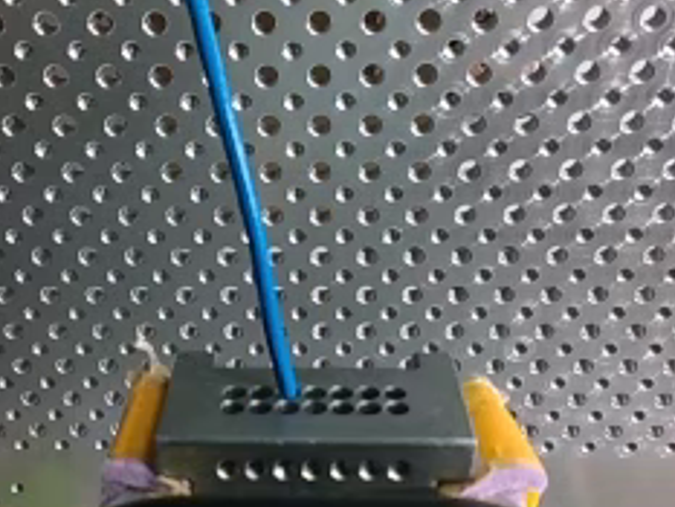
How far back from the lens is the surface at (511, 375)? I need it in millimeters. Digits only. 395
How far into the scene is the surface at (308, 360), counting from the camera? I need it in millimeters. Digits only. 391
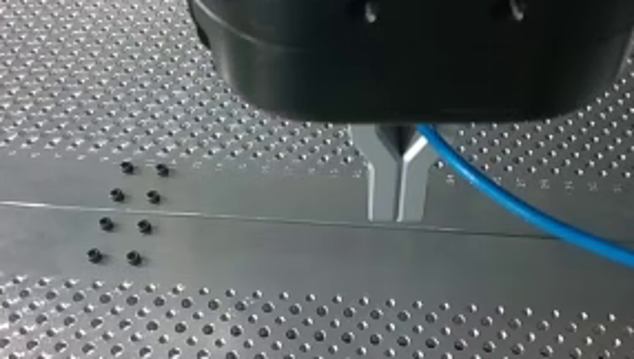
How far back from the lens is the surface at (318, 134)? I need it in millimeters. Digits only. 611
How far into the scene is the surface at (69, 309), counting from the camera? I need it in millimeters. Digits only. 500
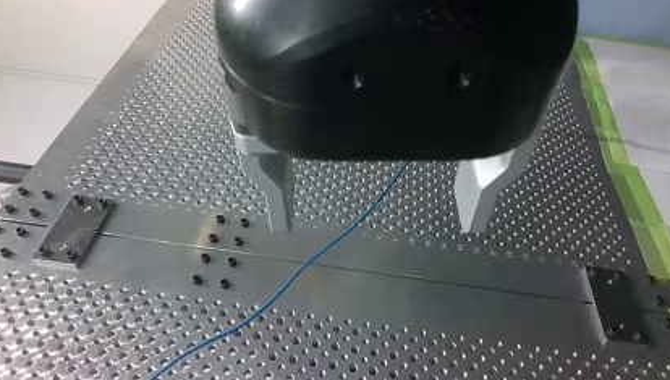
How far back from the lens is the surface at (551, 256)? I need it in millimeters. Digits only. 607
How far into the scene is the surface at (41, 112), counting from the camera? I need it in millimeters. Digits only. 1826
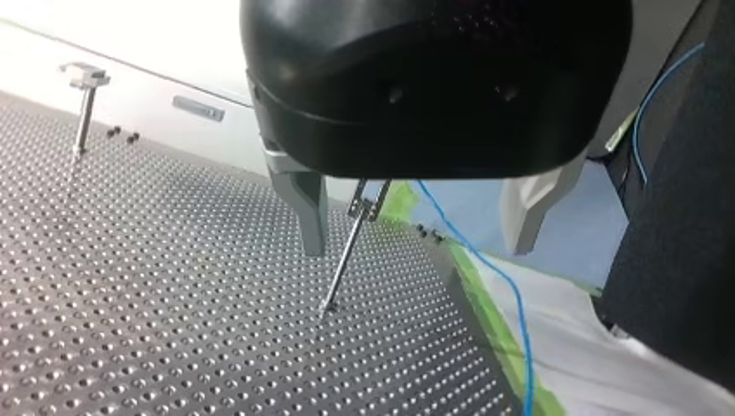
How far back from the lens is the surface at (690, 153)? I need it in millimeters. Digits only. 869
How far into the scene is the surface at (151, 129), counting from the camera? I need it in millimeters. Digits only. 1275
